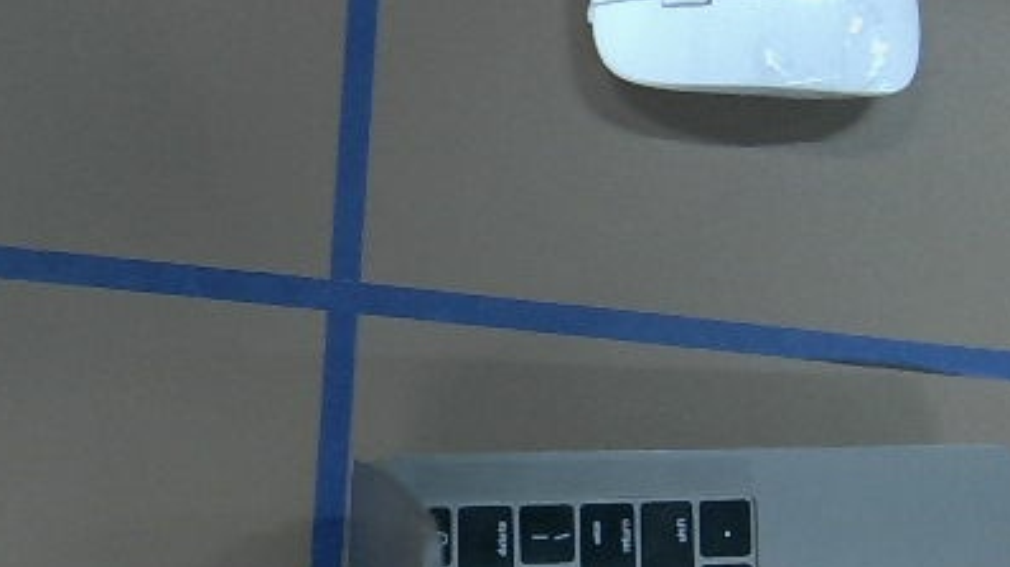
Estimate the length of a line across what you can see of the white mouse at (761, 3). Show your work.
Real span ≈ 10.7 cm
Opposite edges: (591, 3), (917, 3)
Span in the image = 917 - 591 = 326 px
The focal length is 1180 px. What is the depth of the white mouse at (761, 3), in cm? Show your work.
Distance = focal length * real span / span in the image = 1180 * 10.7 / 326 = 38.7 cm
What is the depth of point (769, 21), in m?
0.37
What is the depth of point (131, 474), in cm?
35.8
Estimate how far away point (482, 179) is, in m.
0.38
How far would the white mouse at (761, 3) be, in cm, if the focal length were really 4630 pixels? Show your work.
Distance = focal length * real span / span in the image = 4630 * 10.7 / 326 = 152.0 cm
